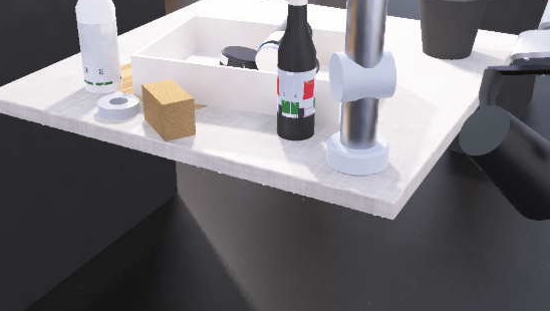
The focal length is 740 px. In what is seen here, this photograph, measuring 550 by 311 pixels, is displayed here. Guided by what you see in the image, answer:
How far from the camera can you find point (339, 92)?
1027mm

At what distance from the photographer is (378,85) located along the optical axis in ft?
3.338

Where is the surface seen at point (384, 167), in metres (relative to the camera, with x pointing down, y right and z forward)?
(0.017, 0.160, 1.080)

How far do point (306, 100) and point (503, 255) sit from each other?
115.7 centimetres

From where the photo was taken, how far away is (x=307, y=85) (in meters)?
1.134

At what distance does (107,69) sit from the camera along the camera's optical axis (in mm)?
1325

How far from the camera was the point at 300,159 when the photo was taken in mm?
1117

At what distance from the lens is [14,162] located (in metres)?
1.719

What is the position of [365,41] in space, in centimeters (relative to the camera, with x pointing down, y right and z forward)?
(-15.2, 12.1, 99.1)

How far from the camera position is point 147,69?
130.2 cm

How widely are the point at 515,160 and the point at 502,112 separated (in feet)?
0.132

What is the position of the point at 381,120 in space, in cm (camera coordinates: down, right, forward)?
(-5.8, 17.9, 123.9)

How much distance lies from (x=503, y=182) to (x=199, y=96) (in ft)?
2.450

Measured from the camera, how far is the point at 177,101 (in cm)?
114.8

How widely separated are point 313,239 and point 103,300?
61.4 centimetres

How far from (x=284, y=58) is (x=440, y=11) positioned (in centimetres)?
47.3

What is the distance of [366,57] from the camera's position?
1002 mm
